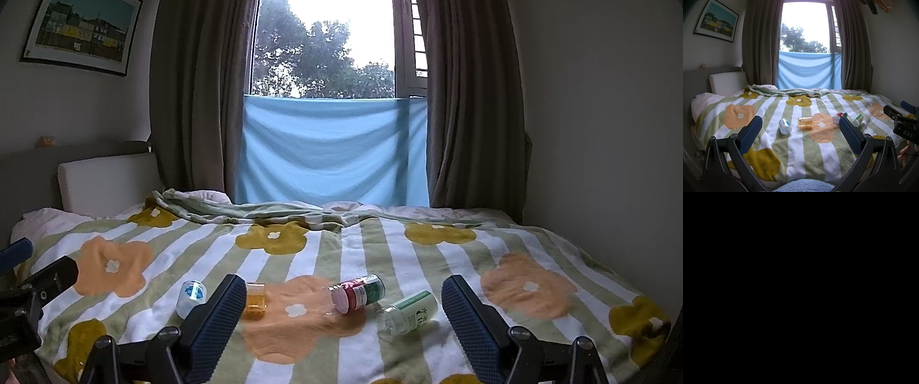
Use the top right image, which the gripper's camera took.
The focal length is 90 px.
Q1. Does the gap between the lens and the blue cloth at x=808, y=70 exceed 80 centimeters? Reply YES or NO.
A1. YES

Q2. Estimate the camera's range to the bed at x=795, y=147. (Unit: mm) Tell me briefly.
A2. The bed at x=795, y=147 is at a depth of 348 millimeters.

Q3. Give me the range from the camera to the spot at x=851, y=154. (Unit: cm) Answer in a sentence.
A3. From the viewpoint of this photo, the spot at x=851, y=154 is 28 centimeters away.

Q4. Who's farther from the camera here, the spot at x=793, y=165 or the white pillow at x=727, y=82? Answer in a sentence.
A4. Depth comparison of the spot at x=793, y=165 and the white pillow at x=727, y=82: the farther is the white pillow at x=727, y=82.

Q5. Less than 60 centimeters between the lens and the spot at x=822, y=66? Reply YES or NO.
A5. NO

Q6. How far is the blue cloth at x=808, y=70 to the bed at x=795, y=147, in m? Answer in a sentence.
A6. The estimated distance from the bed at x=795, y=147 to the blue cloth at x=808, y=70 is 1.17 meters.

